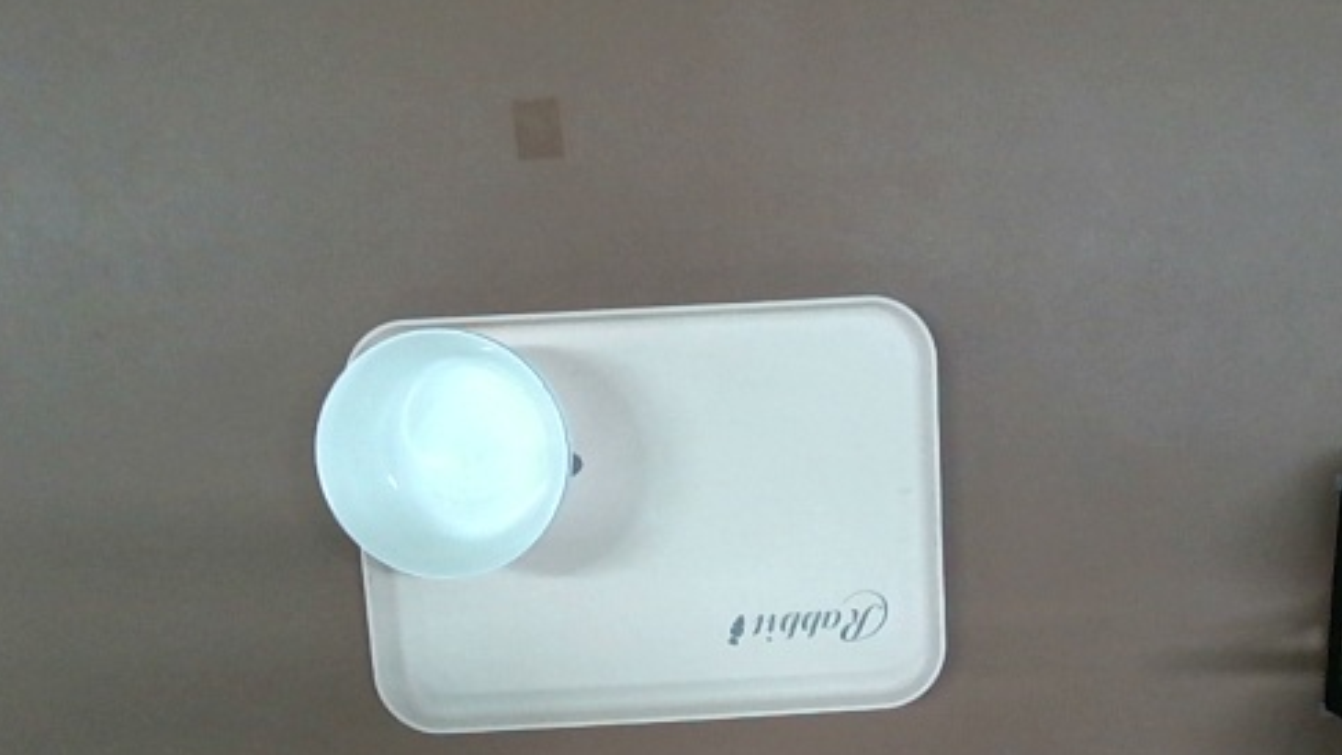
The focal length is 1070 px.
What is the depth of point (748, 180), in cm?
55.0
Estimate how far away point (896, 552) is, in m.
0.577
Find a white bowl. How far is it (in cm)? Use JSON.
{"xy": [439, 431], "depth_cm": 54.5}
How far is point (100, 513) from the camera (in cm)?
56.4
